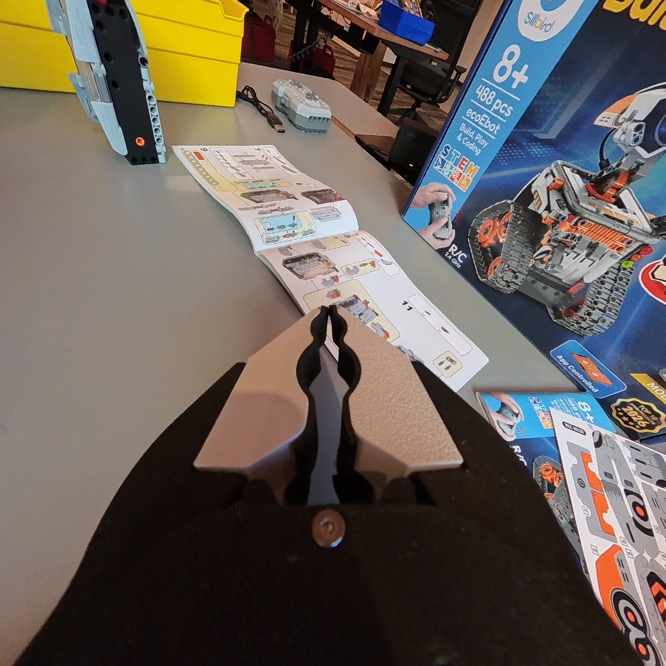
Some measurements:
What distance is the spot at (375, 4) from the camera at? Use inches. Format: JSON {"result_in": 75.3}
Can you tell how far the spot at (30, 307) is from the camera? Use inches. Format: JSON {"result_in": 6.3}
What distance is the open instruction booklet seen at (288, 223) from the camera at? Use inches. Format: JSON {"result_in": 10.1}
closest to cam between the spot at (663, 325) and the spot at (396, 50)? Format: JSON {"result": "spot at (663, 325)"}
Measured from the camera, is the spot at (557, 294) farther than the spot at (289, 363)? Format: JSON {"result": true}
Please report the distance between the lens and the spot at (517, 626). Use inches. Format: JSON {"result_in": 1.6}
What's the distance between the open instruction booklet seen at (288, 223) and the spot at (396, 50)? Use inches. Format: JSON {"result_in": 90.8}
